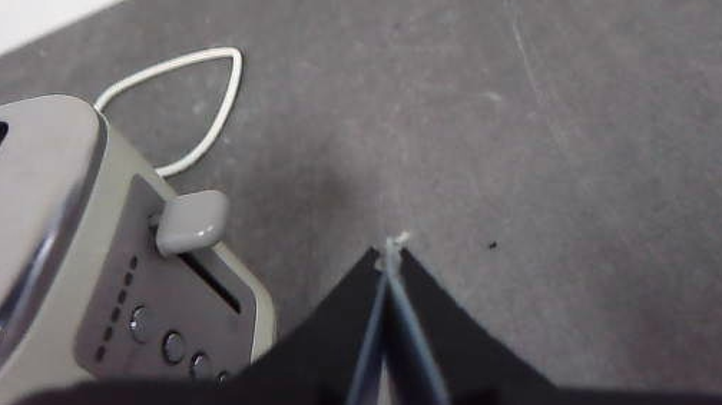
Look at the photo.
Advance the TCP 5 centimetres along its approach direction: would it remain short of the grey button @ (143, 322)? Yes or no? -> yes
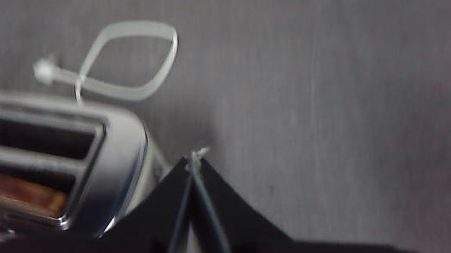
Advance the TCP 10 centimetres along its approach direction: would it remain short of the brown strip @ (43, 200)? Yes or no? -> yes
